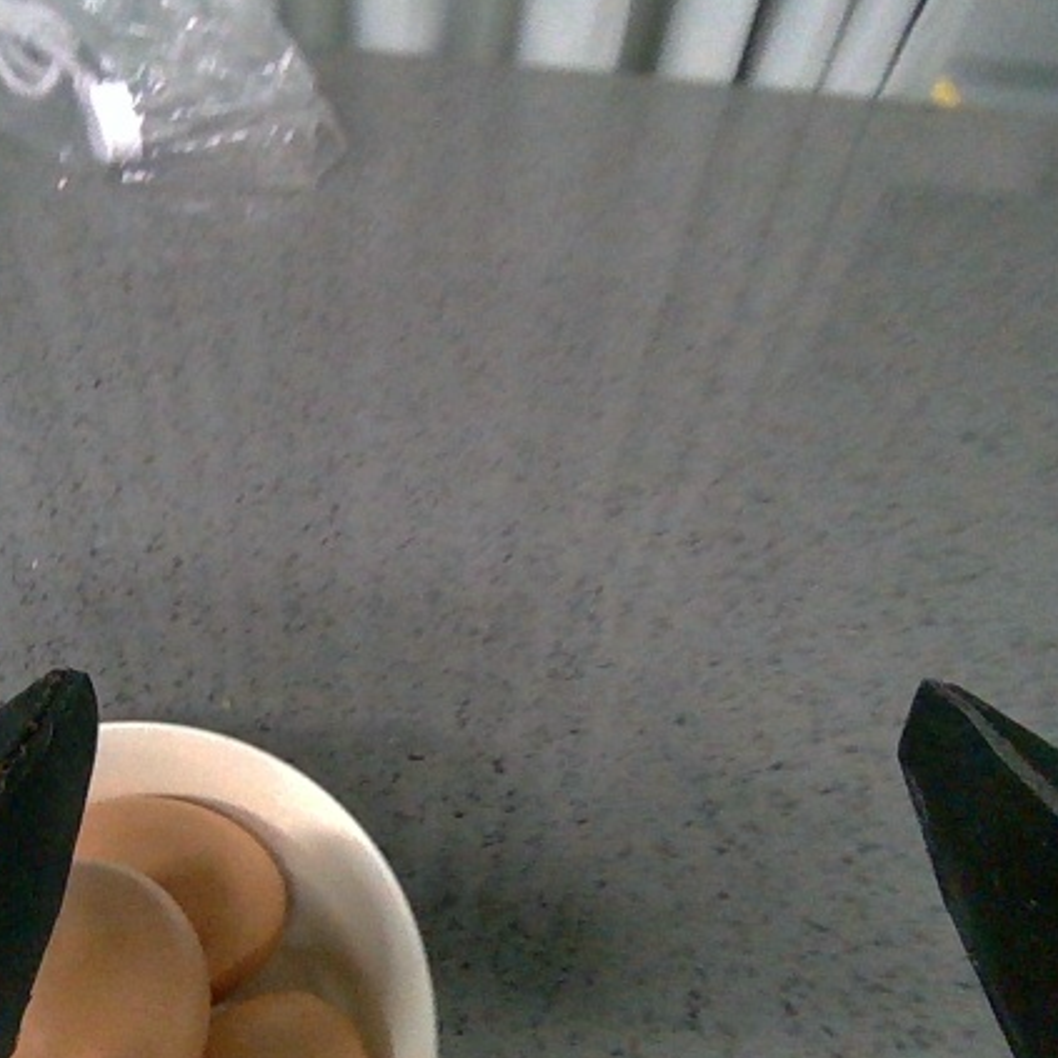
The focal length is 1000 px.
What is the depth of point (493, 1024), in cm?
20.0
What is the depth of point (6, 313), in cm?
33.8
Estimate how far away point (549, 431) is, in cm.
31.0
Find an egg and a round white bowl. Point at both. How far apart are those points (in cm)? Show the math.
Egg: at (198, 854), depth ≈ 17.8 cm
Round white bowl: at (348, 949), depth ≈ 17.7 cm
Difference in the image plane ≈ 3.2 cm
Depth difference = 17.8 − 17.7 = 0.1 cm
Total distance = √(difference in the image plane² + depth difference²) = √(3.2² + 0.1²) = 3.2 cm
